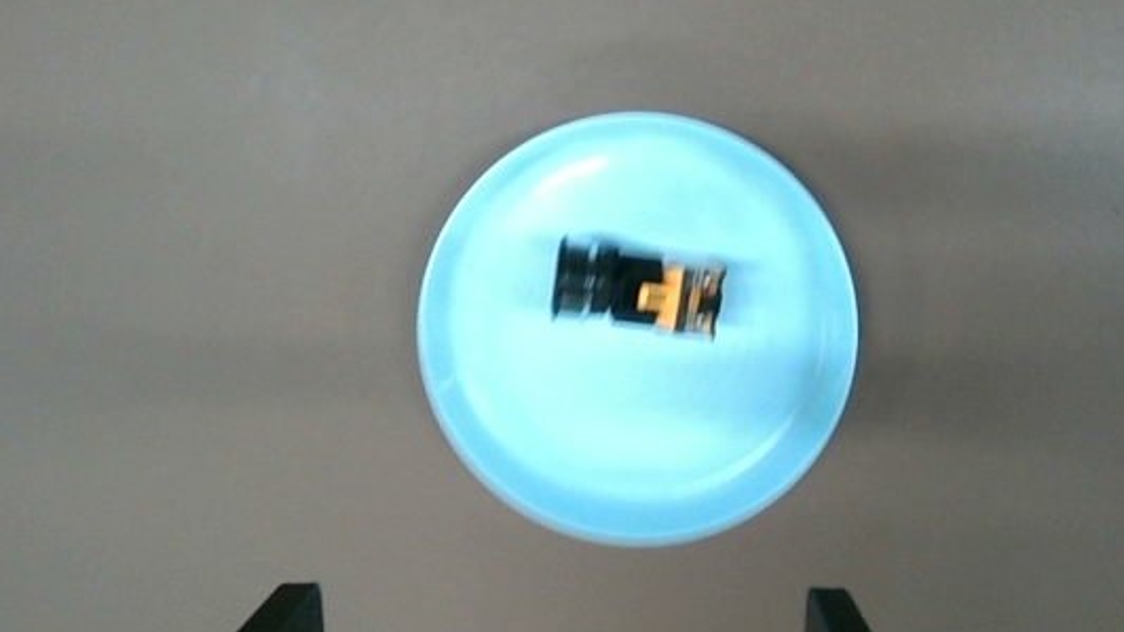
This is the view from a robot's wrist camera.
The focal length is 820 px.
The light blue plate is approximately 185 mm in width.
